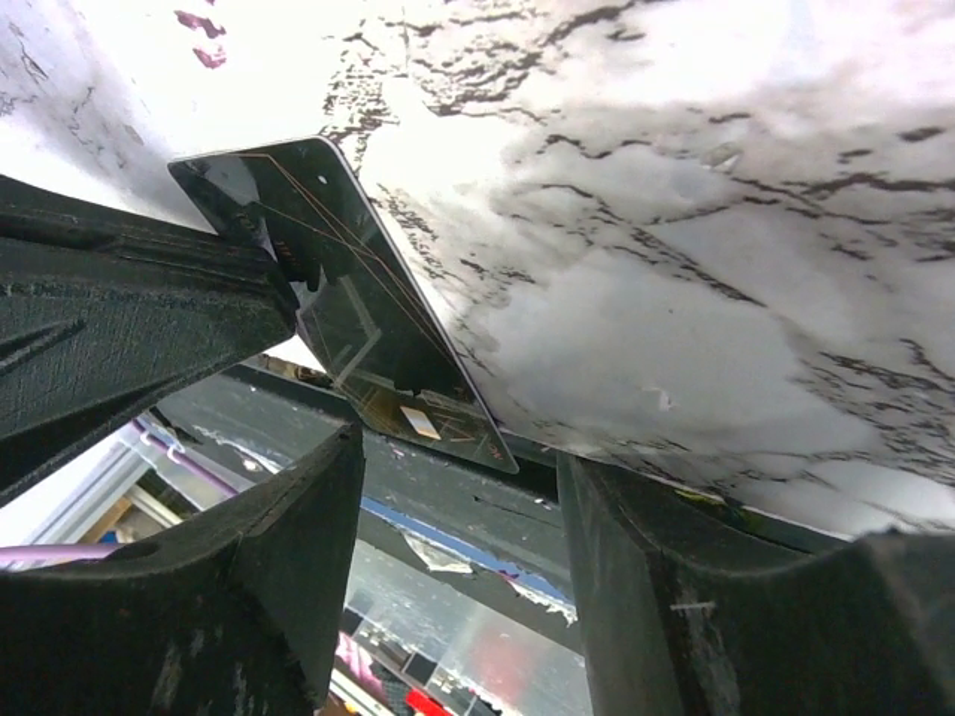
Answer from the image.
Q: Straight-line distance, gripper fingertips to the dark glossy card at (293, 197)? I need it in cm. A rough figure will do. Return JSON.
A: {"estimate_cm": 7}
